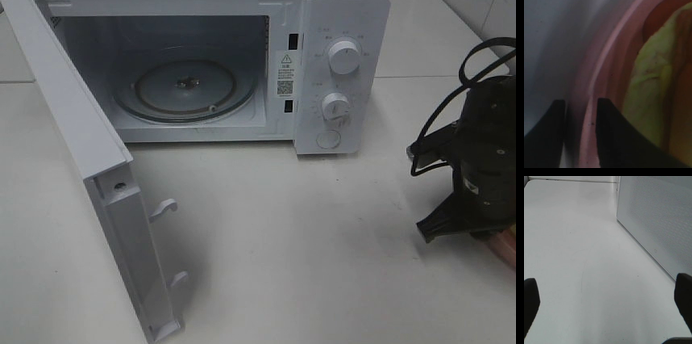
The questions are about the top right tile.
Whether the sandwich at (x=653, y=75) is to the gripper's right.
Yes.
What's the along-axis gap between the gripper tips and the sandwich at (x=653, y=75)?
2.1 centimeters.
